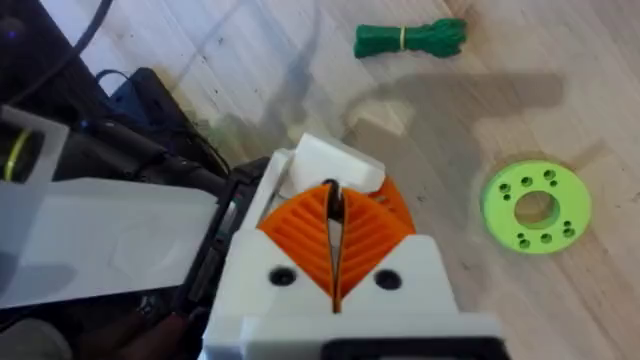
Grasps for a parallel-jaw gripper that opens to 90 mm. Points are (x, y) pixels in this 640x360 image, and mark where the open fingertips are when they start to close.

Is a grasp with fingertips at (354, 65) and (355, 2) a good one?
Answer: No

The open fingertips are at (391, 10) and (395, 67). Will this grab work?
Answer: Yes

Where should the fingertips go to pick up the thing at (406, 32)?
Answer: [[407, 64], [410, 15]]

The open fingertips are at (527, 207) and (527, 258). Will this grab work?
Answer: Yes

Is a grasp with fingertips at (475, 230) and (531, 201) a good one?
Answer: Yes

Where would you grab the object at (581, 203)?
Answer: [[482, 237], [528, 206]]

